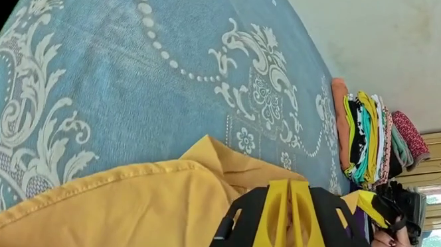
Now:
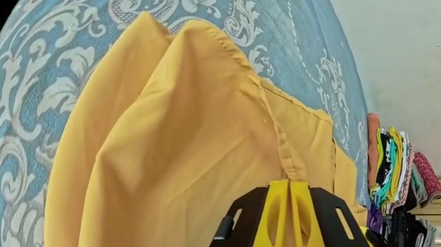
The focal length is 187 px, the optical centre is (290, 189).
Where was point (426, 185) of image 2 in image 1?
[411, 148]
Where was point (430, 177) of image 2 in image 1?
[413, 139]
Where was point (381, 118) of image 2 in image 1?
[347, 81]
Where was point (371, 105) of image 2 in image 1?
[334, 68]
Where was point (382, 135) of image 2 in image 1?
[351, 103]
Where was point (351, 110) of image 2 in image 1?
[301, 85]
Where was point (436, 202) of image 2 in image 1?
[424, 163]
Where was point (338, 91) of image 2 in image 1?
[269, 71]
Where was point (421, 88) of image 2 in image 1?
[391, 40]
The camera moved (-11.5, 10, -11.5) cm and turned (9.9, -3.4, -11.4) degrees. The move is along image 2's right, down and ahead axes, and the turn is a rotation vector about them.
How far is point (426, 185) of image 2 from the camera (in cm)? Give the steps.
Same point in image 1: (411, 148)
Lens distortion: too large to triangulate
Depth ≈ 109.6 cm
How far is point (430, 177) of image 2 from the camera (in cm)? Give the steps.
Same point in image 1: (413, 139)
Lens distortion: too large to triangulate
Depth ≈ 109.0 cm
